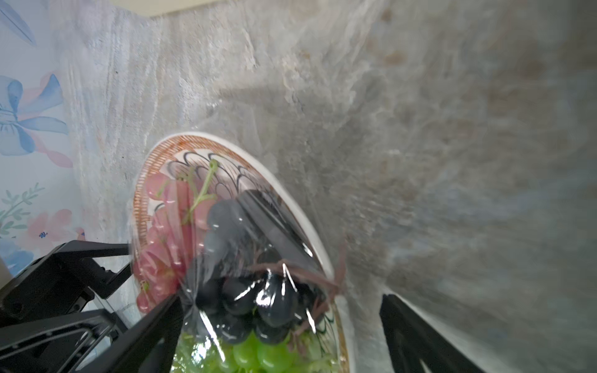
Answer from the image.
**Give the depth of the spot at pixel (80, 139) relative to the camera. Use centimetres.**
38.1cm.

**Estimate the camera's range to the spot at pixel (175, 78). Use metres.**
0.189m.

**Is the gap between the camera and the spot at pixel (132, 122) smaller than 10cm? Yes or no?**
No.

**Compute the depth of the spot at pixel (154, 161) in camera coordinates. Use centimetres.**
14.5cm.

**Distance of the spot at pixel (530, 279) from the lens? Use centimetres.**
8.1cm.

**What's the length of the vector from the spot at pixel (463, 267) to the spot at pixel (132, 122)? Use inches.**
12.6in.

